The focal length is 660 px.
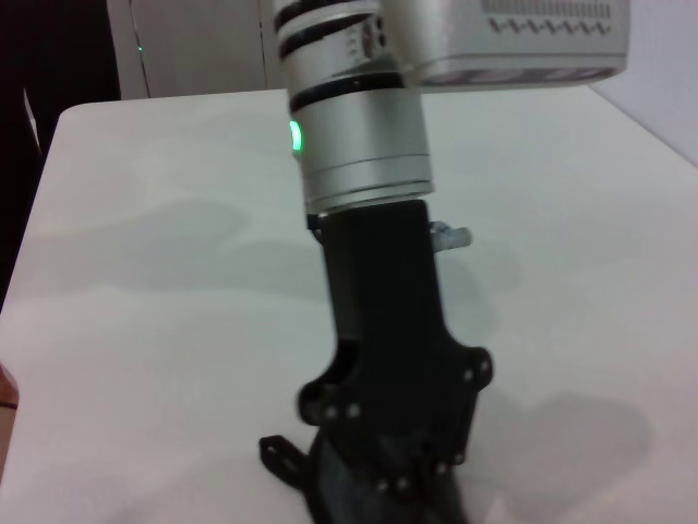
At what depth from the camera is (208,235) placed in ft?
1.702

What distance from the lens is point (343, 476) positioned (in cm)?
26.0

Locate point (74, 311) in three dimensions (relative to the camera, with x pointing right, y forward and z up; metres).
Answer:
(-0.188, 0.444, -0.032)

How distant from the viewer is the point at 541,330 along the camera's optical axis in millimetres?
448

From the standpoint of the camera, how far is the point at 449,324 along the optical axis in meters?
0.449

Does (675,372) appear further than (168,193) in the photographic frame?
No

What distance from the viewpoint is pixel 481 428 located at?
1.248 feet

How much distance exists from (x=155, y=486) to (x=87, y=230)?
24.7 cm

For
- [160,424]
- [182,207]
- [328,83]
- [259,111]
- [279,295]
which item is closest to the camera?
[328,83]

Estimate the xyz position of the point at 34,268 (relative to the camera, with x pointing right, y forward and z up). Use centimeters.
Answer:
(-23.1, 47.9, -0.3)

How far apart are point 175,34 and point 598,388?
1523 mm

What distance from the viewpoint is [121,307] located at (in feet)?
1.473

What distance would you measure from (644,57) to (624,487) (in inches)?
19.35

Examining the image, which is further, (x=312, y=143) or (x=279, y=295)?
(x=279, y=295)

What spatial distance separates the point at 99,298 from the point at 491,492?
0.285 m

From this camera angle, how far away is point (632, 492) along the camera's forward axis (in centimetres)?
35.2

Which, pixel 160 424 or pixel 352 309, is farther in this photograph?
pixel 160 424

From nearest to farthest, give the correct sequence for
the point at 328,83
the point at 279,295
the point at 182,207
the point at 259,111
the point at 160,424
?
the point at 328,83 < the point at 160,424 < the point at 279,295 < the point at 182,207 < the point at 259,111

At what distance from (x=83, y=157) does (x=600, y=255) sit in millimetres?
456

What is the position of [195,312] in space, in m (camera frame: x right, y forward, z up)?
(-0.109, 0.448, -0.033)

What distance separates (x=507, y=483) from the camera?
0.353 meters

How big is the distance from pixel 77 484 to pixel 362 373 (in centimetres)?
18.2

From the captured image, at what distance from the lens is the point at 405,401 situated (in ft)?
0.854
